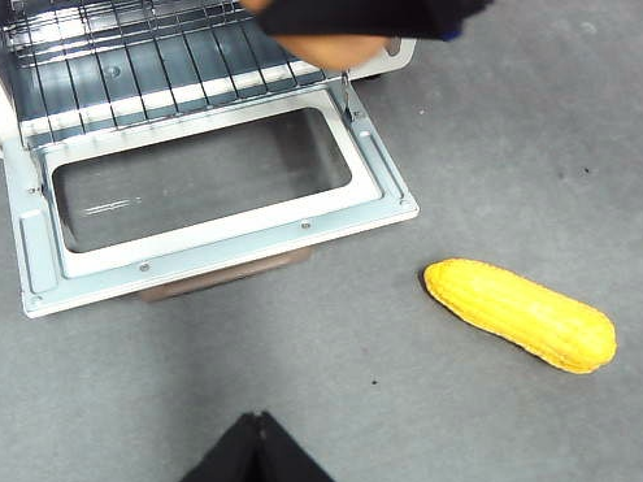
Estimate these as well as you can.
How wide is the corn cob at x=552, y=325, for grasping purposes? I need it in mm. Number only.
44
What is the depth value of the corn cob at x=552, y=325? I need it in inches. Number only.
15.8
